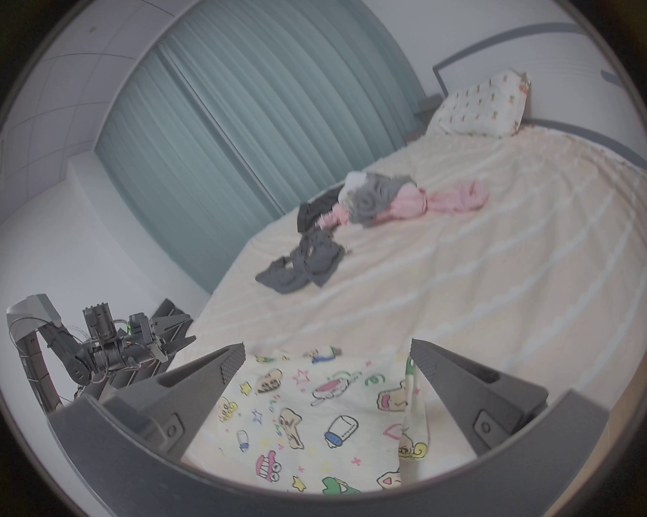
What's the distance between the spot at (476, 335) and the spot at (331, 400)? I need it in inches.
7.2
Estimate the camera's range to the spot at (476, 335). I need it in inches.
6.0
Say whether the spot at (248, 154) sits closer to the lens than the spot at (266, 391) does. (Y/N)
N.
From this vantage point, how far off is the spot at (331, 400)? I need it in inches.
6.2
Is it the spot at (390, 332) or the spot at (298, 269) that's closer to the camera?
spot at (390, 332)
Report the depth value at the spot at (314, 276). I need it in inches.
16.2
